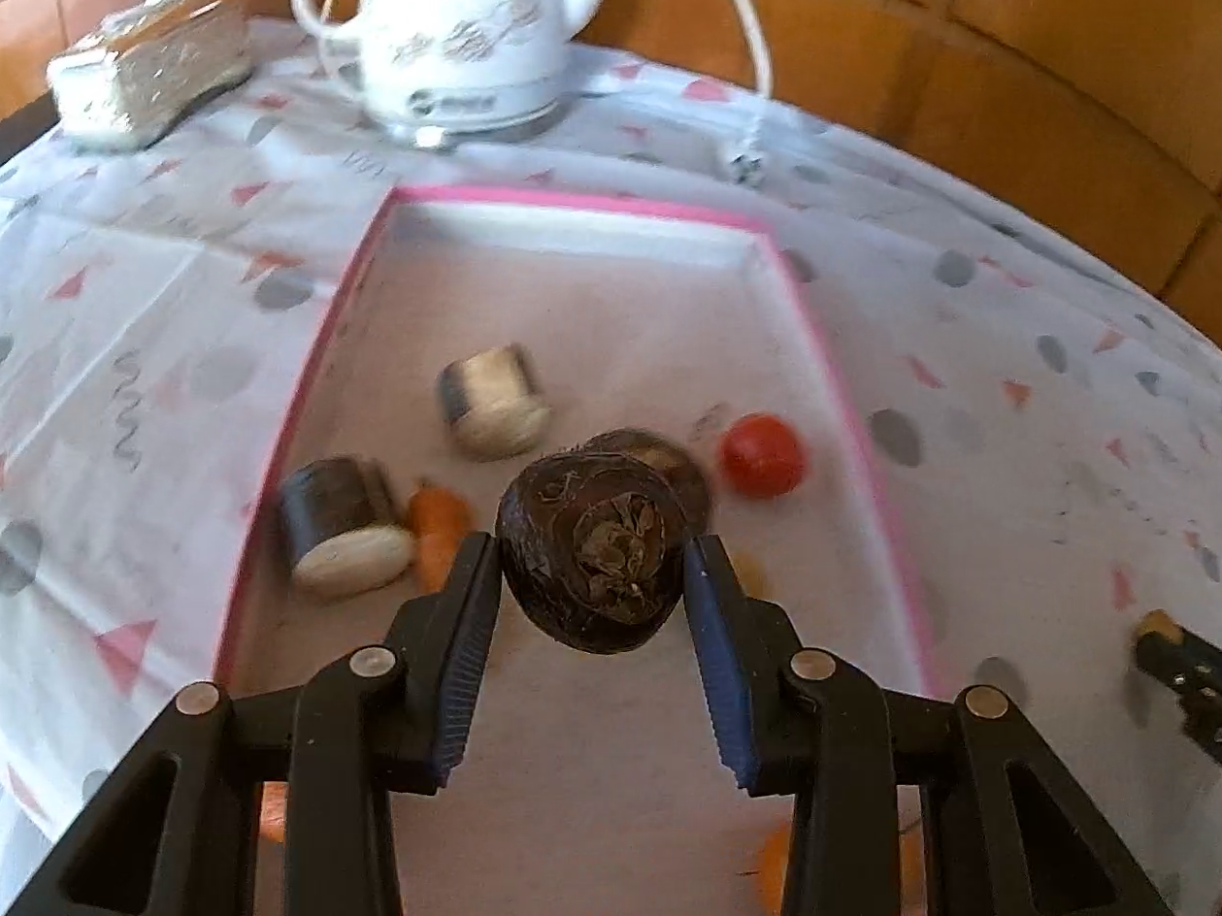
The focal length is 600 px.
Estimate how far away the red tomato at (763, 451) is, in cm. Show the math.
Actual size ≈ 2.8 cm
Opposite edges: (763, 413), (763, 498)
Apparent size = 498 − 413 = 85 px
Distance from the camera = focal length × actual size / apparent size = 600 × 2.8 / 85 = 19.8 cm
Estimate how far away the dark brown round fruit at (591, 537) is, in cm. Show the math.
Actual size ≈ 4.0 cm
Opposite edges: (577, 648), (602, 453)
Apparent size = √((602 − 577)² + (648 − 453)²) = 197 px
Distance from the camera = focal length × actual size / apparent size = 600 × 4.0 / 197 = 12.2 cm
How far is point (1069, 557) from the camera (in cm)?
20.7
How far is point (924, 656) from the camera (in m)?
0.138
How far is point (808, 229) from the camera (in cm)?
32.5
